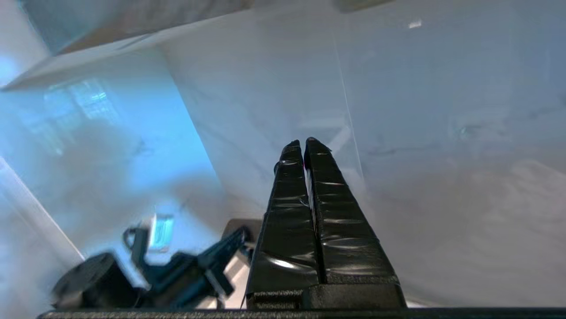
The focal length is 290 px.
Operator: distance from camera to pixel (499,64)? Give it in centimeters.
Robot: Roughly 36.0 centimeters
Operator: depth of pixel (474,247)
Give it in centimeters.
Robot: Roughly 51.3 centimeters
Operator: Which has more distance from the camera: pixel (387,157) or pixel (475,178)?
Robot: Pixel (387,157)
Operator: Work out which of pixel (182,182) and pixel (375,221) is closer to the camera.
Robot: Pixel (375,221)
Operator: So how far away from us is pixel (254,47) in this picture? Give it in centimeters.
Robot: Roughly 57.6 centimeters
